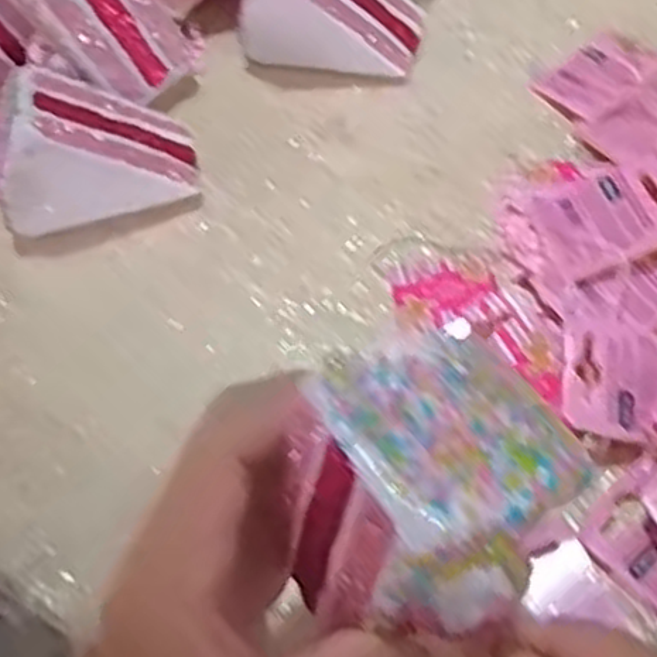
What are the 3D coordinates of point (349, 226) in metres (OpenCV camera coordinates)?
(0.010, -0.048, 0.459)

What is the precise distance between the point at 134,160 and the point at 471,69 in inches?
6.97

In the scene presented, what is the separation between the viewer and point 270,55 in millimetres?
503

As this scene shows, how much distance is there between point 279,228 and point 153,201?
2.40 inches

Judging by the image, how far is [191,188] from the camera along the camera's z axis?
468 mm

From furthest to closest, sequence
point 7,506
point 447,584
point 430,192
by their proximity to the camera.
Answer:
point 430,192
point 7,506
point 447,584

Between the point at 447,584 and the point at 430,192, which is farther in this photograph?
the point at 430,192

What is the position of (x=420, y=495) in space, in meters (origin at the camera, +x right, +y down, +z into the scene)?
(0.020, 0.036, 0.224)

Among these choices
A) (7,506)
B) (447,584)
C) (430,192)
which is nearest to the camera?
(447,584)

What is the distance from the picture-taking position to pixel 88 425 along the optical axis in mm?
427

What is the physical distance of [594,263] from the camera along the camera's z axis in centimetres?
40.5

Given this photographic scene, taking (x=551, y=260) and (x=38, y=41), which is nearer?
(x=551, y=260)

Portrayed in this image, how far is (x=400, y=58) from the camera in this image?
49.8cm

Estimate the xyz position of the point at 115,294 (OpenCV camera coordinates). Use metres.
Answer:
(-0.098, -0.016, 0.457)

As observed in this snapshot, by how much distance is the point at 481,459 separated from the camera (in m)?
0.23

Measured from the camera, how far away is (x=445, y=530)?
22.4cm

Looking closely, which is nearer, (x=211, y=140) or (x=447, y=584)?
(x=447, y=584)

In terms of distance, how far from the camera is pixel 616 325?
0.40 m

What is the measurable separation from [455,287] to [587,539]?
0.377 feet

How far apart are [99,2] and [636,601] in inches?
13.75

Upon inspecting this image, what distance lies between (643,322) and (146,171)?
23.1cm

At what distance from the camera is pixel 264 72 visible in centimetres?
50.7

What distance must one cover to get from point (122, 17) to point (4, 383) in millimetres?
183
